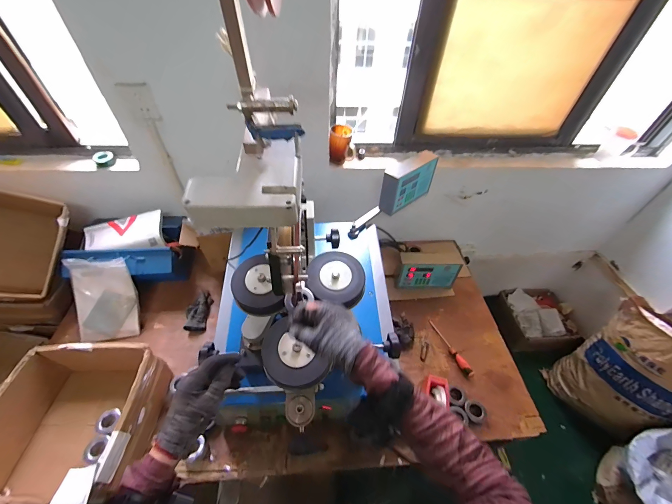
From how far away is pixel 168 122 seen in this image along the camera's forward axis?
0.87 m

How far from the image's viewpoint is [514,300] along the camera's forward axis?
164.6 cm

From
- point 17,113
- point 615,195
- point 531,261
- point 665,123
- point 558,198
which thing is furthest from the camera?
point 531,261

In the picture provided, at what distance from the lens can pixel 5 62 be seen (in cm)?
84.4

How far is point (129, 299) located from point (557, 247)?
6.293 feet

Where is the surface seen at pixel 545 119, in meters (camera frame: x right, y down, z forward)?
(0.768, -0.485, 1.043)

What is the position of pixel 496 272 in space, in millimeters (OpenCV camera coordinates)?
(937, 120, 1666)

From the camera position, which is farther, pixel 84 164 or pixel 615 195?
pixel 615 195

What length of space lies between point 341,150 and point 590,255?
138.9 centimetres

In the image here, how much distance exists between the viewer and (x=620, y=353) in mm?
1157

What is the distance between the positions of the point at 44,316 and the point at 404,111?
1.40m

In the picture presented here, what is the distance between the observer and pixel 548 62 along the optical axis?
91.7 centimetres

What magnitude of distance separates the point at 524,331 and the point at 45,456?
1.88 metres

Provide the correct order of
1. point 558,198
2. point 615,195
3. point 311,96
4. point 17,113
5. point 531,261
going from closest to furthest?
point 311,96
point 17,113
point 615,195
point 558,198
point 531,261

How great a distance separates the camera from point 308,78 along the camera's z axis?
81.8cm

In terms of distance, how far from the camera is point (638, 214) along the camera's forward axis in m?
1.23

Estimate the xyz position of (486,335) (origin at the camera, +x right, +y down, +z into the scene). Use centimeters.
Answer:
(52.5, 29.2, 99.4)

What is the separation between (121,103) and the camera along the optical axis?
2.742 ft

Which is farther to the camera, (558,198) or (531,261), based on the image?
(531,261)

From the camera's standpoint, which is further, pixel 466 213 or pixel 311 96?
pixel 466 213

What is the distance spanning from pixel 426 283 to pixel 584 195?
88.4 cm

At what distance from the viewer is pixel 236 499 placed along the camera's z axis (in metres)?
1.14

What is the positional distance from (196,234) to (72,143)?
0.55 meters
